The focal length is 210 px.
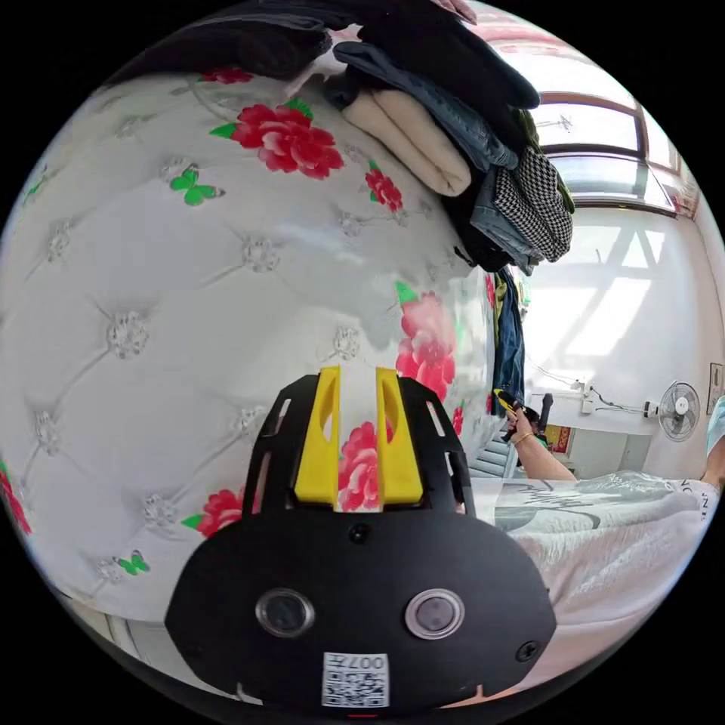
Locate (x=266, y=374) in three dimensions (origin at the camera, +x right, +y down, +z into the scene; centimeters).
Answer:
(-7.1, 0.4, 14.3)

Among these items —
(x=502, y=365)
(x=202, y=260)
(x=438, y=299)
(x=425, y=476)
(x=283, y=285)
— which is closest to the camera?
(x=425, y=476)

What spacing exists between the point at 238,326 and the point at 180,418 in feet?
0.234

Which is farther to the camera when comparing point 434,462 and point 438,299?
point 438,299

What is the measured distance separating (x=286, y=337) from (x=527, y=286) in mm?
2106

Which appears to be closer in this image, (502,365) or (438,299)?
(438,299)

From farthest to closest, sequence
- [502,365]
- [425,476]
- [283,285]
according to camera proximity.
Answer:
1. [502,365]
2. [283,285]
3. [425,476]

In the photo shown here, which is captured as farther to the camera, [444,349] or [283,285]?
[444,349]

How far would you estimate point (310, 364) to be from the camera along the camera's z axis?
0.554 feet

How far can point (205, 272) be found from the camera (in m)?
0.107

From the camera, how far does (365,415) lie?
8.49 inches

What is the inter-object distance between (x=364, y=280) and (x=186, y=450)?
0.212 m

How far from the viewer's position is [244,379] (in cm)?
13.2

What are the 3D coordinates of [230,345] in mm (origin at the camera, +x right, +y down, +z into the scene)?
(-89, -15, 124)

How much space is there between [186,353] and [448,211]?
49.9cm

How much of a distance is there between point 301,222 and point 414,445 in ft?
0.620

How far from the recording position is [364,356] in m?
0.212

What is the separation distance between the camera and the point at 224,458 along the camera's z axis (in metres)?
0.120

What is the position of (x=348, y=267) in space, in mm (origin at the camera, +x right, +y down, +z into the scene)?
(-15, -98, 192)

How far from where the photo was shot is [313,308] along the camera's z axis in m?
0.168

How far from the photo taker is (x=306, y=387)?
0.329ft

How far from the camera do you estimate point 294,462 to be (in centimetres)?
6.8

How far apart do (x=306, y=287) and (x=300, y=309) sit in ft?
0.065
